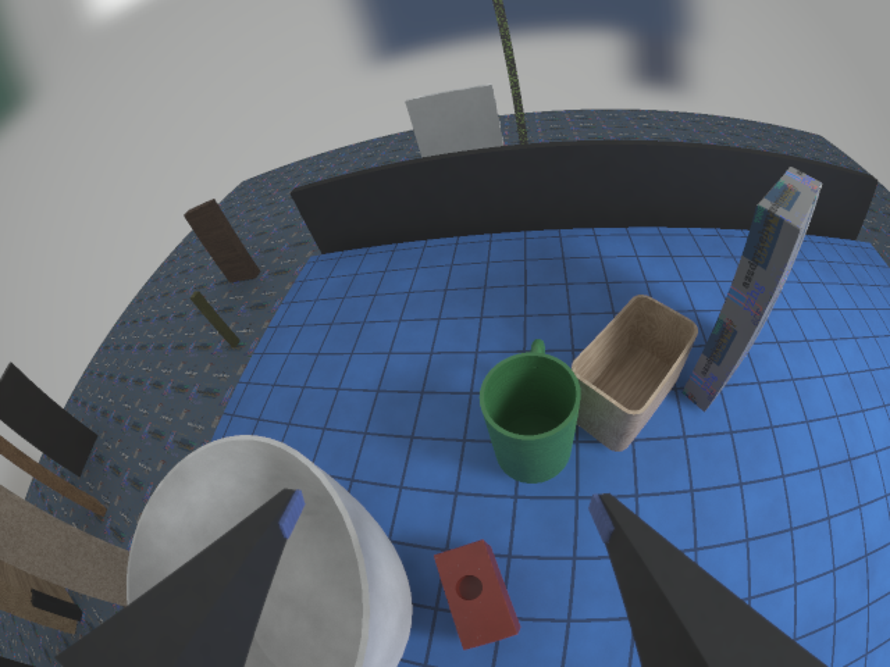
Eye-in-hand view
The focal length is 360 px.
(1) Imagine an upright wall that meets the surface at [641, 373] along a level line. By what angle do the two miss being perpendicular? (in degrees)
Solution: 0 deg
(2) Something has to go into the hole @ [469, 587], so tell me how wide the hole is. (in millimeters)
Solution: 18 mm
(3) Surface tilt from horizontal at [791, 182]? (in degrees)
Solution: 0 deg
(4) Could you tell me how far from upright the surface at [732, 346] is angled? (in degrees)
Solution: 0 deg
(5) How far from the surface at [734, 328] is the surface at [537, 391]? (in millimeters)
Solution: 167 mm
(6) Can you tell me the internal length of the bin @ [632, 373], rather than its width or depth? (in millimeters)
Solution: 108 mm
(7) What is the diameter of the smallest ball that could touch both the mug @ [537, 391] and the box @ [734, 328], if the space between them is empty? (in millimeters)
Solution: 122 mm
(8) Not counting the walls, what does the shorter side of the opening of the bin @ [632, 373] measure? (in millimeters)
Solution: 63 mm
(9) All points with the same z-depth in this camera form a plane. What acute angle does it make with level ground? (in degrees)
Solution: 43 deg
